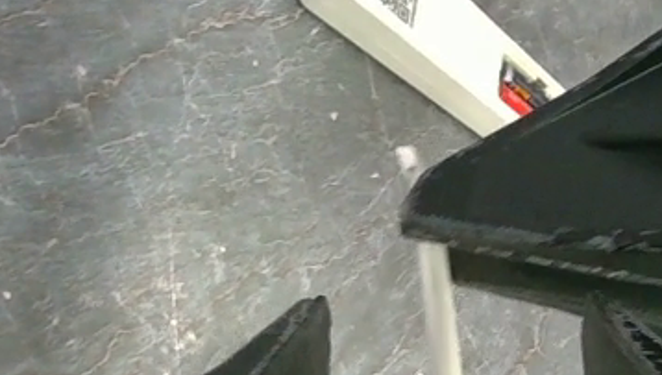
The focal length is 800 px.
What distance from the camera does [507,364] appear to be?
1.052 ft

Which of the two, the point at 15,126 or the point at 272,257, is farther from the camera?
the point at 272,257

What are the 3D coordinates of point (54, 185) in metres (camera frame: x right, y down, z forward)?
(-0.061, 0.000, 0.194)

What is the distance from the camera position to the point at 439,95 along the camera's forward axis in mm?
295

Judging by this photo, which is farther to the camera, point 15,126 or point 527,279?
point 15,126

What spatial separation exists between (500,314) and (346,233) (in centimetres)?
9.5

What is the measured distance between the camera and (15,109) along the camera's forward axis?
190 mm

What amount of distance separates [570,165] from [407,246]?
0.471 ft

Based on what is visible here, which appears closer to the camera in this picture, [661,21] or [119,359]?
[119,359]

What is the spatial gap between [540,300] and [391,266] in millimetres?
113

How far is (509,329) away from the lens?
324 mm

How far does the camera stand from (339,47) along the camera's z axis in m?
0.270

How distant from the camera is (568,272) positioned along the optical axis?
0.156 meters

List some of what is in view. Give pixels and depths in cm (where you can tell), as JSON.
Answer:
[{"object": "battery", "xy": [524, 85], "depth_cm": 31.9}, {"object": "cover", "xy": [442, 366]}]

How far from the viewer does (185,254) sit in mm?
216

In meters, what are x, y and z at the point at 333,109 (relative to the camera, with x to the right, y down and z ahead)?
(0.002, -0.025, 0.264)

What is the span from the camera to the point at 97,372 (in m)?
0.194
